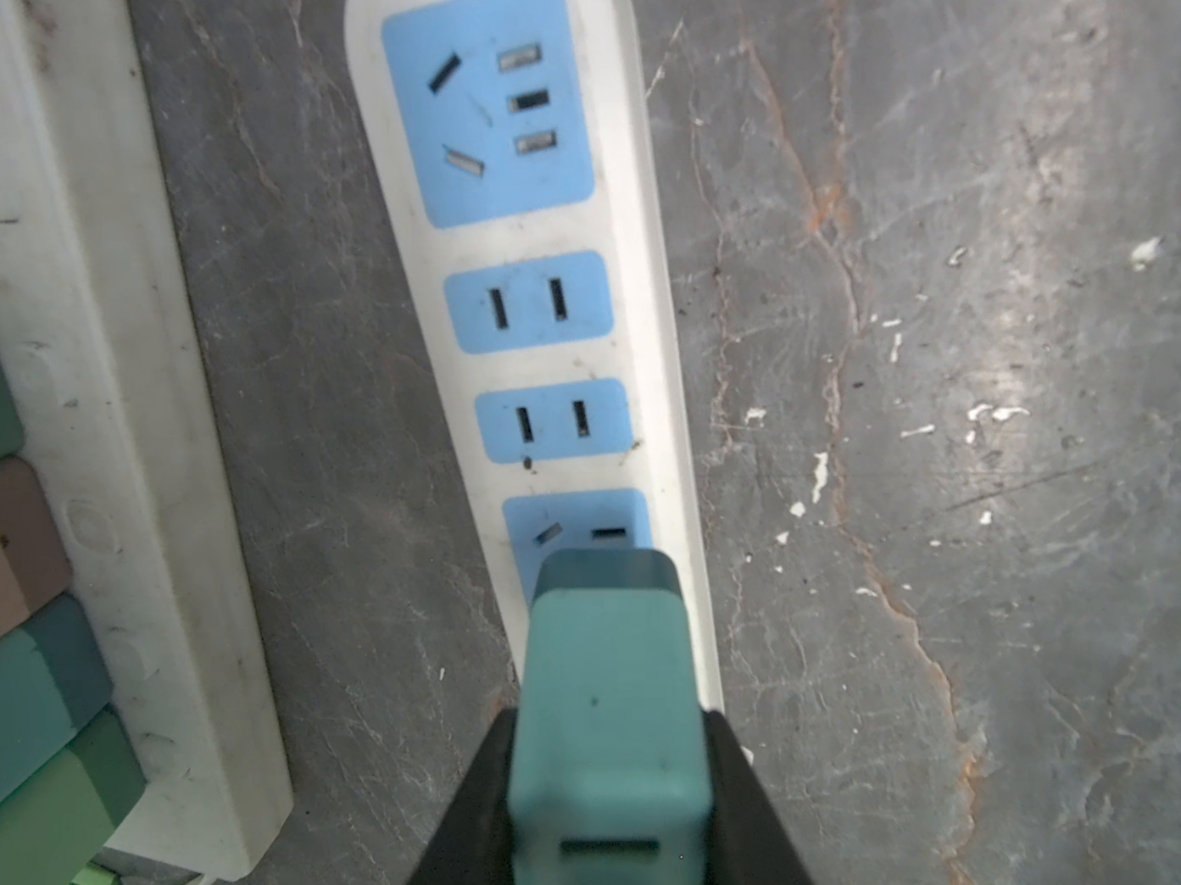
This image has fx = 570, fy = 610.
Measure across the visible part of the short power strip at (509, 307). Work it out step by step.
Actual size ≈ 5.2 cm
Opposite edges: (419, 320), (668, 287)
Apparent size = sqrt((668 - 419)^2 + (320 - 287)^2) = 251 px
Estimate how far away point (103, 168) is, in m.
0.130
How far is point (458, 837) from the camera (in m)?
0.065
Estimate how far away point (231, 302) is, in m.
0.158
